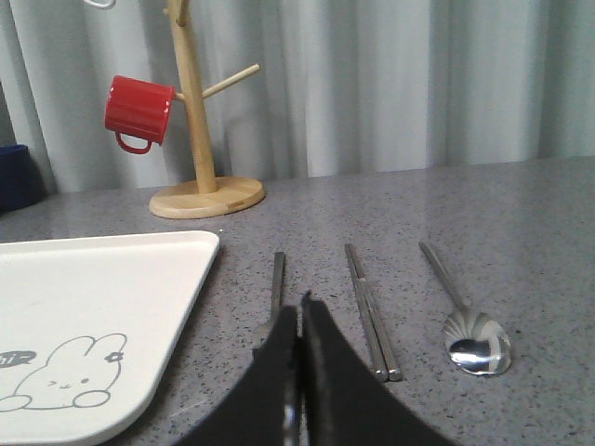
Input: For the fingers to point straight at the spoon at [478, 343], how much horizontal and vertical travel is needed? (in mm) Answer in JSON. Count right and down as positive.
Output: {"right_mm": 106, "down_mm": 100}
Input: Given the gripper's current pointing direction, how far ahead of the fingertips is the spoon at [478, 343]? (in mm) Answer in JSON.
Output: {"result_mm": 134}
